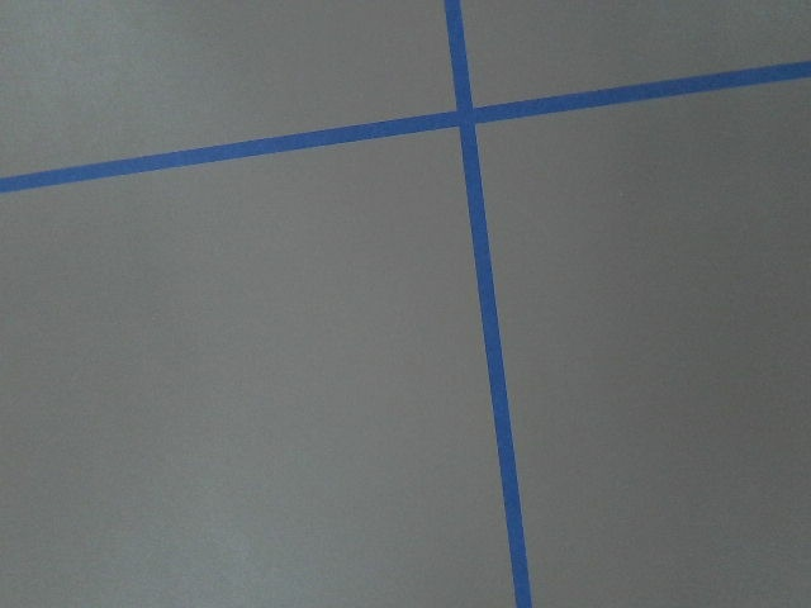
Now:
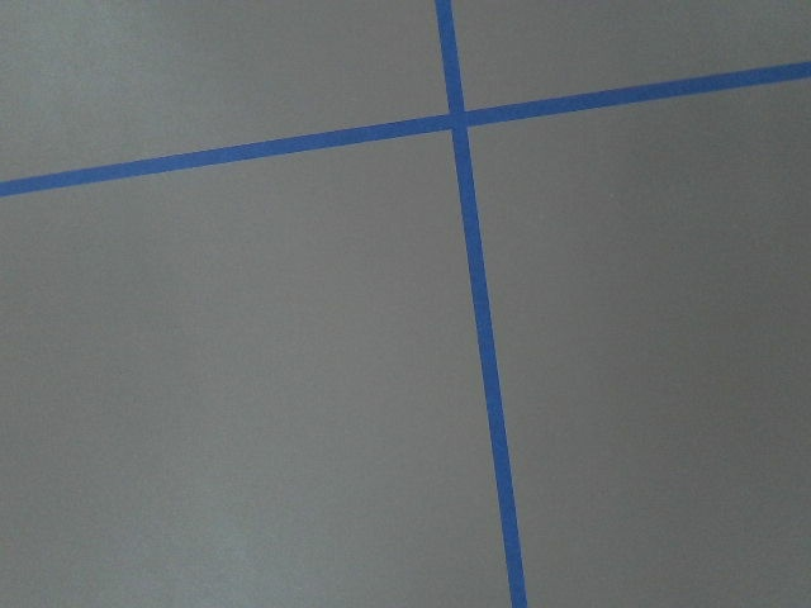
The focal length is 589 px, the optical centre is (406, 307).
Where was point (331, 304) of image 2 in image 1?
[336, 303]
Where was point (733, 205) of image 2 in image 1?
[741, 205]
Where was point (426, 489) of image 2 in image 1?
[431, 490]
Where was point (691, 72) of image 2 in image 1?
[700, 70]
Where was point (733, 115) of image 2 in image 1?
[742, 114]
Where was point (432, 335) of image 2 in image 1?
[438, 334]
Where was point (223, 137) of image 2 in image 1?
[227, 133]
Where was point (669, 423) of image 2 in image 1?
[677, 424]
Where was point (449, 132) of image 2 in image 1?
[456, 129]
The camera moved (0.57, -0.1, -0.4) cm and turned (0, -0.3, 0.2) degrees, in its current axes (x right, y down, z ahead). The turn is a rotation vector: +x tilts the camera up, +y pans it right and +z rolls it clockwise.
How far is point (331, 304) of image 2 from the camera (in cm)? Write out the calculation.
In image 1: (336, 303)
Lens distortion: small
Corrected for the turn = (336, 303) rotated by (0, 0.3, -0.2) degrees = (339, 303)
Shift in x = 339 - 331 = 8 px, too small to triangulate
Depth by eye ≈ 38.5 cm
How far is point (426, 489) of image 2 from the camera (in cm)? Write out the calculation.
In image 1: (431, 490)
Lens distortion: small
Corrected for the turn = (431, 490) rotated by (0, 0.3, -0.2) degrees = (435, 490)
Shift in x = 435 - 426 = 9 px, too small to triangulate
Depth by eye ≈ 38.4 cm
